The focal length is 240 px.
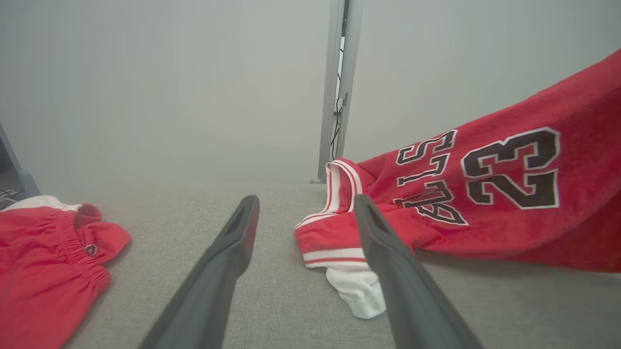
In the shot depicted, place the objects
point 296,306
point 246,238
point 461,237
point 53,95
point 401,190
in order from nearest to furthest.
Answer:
1. point 246,238
2. point 296,306
3. point 461,237
4. point 401,190
5. point 53,95

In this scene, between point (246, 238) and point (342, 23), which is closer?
point (246, 238)

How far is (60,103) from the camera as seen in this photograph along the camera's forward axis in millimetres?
601

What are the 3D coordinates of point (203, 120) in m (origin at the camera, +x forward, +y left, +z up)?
(0.648, 0.290, 0.132)

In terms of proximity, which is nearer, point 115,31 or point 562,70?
point 115,31

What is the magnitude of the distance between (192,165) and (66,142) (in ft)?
1.169

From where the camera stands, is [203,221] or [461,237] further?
[203,221]

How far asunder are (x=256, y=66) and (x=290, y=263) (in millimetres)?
507

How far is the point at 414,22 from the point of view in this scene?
56.8cm

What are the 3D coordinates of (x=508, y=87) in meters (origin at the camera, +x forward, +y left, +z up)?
(0.633, -0.542, 0.226)

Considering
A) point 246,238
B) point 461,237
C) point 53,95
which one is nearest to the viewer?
point 246,238

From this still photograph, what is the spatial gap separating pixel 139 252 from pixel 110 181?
61.5 cm

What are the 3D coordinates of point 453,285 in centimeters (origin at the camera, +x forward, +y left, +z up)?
(23.8, -14.5, -11.8)

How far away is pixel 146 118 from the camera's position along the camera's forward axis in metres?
0.635

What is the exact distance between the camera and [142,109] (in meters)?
0.624

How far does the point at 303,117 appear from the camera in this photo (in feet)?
2.150

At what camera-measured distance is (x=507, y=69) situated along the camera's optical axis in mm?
613

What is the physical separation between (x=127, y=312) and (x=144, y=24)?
24.45 inches

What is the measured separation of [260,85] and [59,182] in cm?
70.0

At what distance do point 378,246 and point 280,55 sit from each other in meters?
0.604

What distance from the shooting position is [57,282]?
19.2 centimetres

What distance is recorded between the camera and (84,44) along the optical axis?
0.547 meters

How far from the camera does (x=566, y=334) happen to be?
7.62 inches
